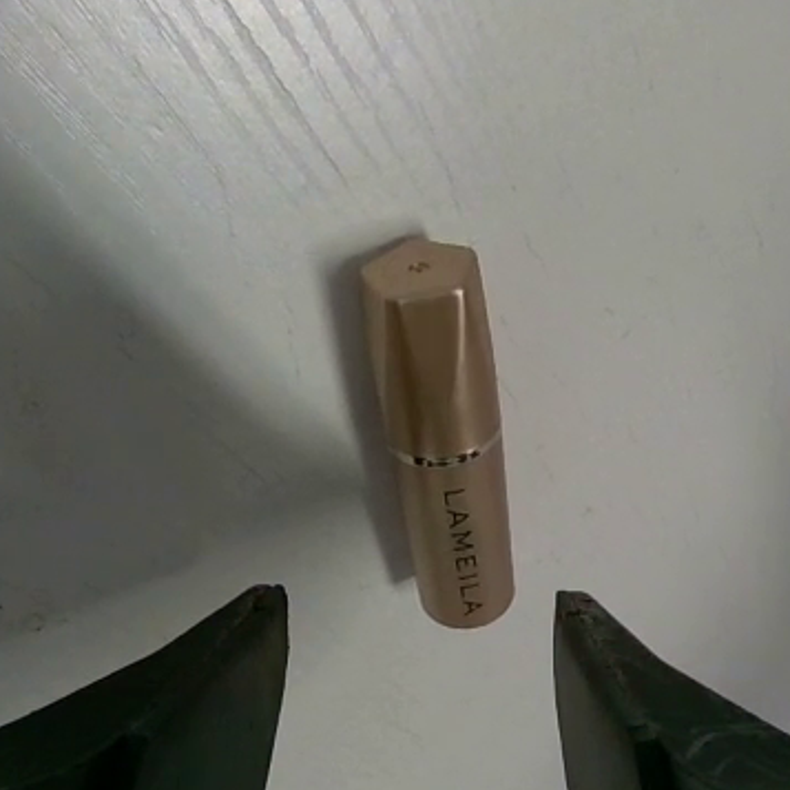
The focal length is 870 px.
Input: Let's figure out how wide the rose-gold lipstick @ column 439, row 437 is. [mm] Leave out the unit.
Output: 20
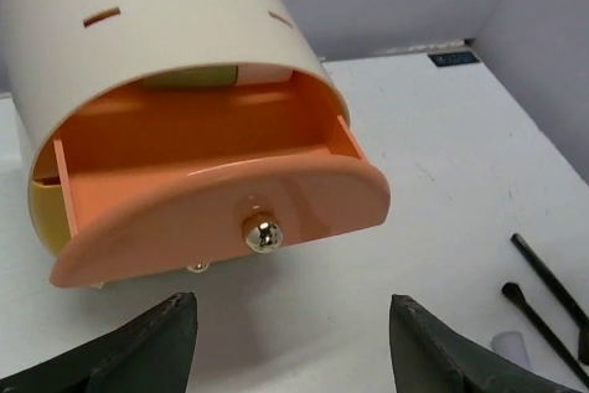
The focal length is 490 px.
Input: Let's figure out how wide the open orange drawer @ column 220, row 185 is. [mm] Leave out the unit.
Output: 189
